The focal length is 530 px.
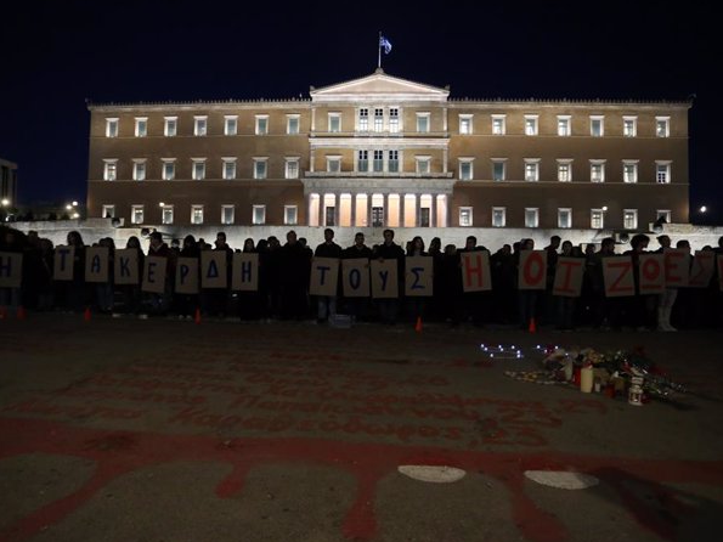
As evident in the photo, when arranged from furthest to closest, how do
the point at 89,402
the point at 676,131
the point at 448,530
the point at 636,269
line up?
the point at 676,131 > the point at 636,269 > the point at 89,402 > the point at 448,530

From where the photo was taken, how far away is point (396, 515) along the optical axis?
9.92 feet

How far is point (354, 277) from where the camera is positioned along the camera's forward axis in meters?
11.7

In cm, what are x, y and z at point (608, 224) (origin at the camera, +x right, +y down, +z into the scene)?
(2375, -451, 5148)

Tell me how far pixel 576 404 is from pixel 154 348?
5.98 m

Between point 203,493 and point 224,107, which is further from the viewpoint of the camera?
point 224,107

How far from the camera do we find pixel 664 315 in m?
11.4

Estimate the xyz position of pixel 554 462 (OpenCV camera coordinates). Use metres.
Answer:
(1.40, 1.38, 3.86)

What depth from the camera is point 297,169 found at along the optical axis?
53727mm

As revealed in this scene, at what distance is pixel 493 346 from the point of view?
8.86 m

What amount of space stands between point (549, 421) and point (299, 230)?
33.6 metres

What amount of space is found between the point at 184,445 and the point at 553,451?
2830mm

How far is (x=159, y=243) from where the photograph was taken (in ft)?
41.5

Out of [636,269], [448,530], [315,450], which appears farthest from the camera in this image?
[636,269]

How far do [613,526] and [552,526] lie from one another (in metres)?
0.33

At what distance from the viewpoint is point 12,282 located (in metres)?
12.3

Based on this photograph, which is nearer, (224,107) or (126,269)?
(126,269)

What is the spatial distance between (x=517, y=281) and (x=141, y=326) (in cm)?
791

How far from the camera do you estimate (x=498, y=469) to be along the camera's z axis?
370cm

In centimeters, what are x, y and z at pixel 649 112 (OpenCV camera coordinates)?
(2814, -1551, 5230)

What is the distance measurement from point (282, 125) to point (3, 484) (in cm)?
5361

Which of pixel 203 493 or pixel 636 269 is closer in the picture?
pixel 203 493

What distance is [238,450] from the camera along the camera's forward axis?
3975 millimetres
